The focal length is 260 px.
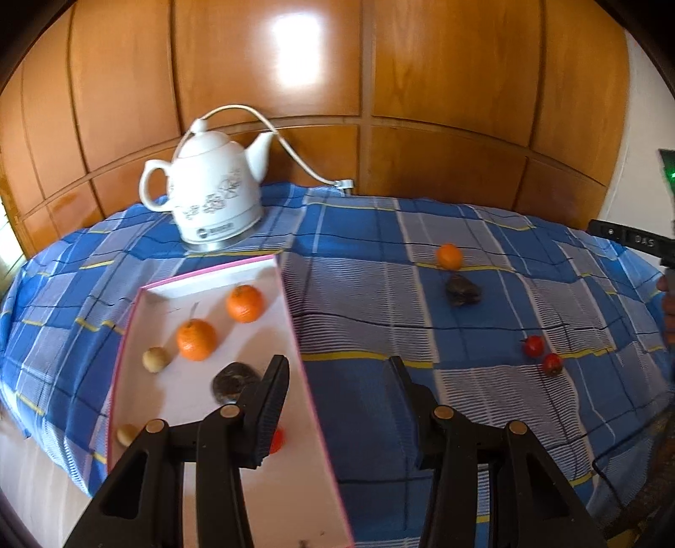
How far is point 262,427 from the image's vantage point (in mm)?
73

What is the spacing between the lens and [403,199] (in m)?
0.486

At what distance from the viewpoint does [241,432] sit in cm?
6.9

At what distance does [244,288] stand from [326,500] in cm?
20.5

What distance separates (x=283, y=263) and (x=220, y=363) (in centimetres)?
15.2

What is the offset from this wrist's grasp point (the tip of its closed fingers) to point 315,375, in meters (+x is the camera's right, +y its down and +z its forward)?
(-0.017, 0.037, 0.089)

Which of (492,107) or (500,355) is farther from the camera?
(492,107)

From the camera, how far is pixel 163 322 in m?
0.259

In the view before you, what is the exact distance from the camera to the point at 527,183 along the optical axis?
1.479 feet

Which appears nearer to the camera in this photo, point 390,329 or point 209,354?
point 209,354

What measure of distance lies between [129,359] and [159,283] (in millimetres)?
106

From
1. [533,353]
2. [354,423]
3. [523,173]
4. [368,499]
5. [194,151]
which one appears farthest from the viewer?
[523,173]

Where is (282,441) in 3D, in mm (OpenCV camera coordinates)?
(-41, 113, 173)

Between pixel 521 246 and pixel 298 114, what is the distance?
1.589 ft

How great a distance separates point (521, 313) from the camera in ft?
0.898

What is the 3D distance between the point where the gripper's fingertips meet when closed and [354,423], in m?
0.089

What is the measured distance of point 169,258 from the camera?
0.354m

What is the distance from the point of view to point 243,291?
0.247 meters

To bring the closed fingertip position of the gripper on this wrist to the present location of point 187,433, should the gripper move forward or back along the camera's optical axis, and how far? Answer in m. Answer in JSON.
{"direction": "back", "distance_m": 0.065}

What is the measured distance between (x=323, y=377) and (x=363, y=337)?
55 millimetres

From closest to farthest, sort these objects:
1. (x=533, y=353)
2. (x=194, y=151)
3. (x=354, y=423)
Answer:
(x=354, y=423)
(x=533, y=353)
(x=194, y=151)

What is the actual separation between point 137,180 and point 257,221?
41.7cm

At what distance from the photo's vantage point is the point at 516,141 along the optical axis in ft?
1.268

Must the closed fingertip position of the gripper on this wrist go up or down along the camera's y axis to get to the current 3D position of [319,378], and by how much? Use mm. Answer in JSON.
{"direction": "down", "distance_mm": 39}

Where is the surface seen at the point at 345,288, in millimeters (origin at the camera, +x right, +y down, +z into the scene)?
(12, -6, 300)

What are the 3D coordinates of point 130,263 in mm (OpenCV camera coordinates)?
(-346, -52, 336)

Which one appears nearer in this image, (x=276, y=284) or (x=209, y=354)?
(x=209, y=354)
